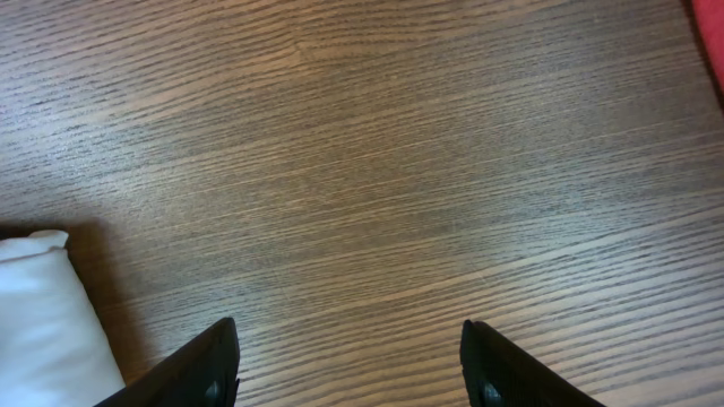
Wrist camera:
Please say if the white cloth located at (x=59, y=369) is on the left or right of the tool.
1: left 2: right
1: left
Along the approach vector, what's the offset from the TCP to the white cloth?
1: 43 millimeters 2: 65 millimeters 3: 101 millimeters
1: 43 millimeters
Camera frame question: should the TCP go up or down to point at the white cloth?
1: up 2: down
2: down
